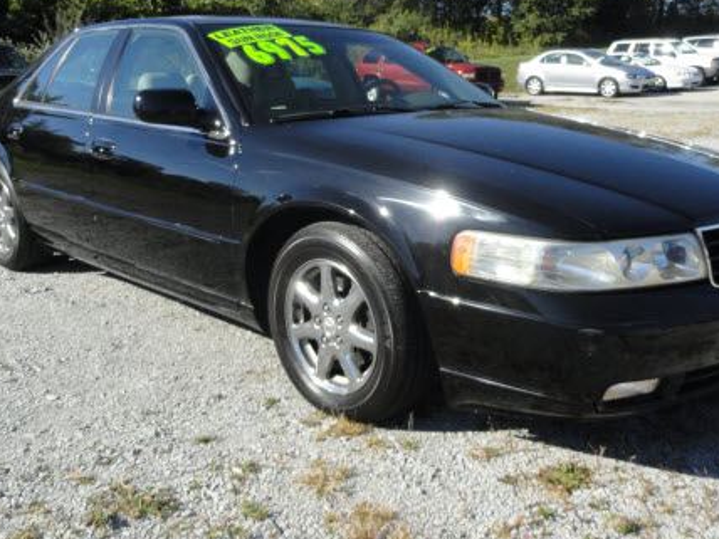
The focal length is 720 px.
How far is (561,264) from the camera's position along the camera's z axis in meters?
2.16

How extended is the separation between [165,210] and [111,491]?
1.31 metres

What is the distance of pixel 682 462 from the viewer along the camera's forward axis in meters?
2.47

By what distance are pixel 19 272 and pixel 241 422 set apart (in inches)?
105

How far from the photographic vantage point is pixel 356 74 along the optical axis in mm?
3440

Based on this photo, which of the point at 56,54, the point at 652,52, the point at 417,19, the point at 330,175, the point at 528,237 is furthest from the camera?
the point at 417,19

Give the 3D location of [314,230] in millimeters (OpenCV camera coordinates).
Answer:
(-163, -144, 2644)

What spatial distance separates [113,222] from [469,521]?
7.60 ft

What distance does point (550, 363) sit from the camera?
2190 millimetres

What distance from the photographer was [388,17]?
50839 mm

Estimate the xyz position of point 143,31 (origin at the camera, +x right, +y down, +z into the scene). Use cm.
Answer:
(-111, -123, 363)

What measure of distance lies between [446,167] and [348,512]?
1.17 metres

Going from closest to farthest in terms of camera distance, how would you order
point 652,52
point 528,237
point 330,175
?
point 528,237
point 330,175
point 652,52

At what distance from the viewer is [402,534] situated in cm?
213

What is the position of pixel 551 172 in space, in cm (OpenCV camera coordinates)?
(68, -34, 249)

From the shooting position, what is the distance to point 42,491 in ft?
7.81

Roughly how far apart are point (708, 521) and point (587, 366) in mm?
576

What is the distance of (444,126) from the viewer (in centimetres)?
301

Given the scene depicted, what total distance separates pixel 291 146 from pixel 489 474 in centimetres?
141

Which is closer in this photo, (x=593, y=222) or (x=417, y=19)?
(x=593, y=222)

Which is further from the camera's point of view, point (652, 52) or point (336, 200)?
point (652, 52)

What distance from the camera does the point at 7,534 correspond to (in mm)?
2168
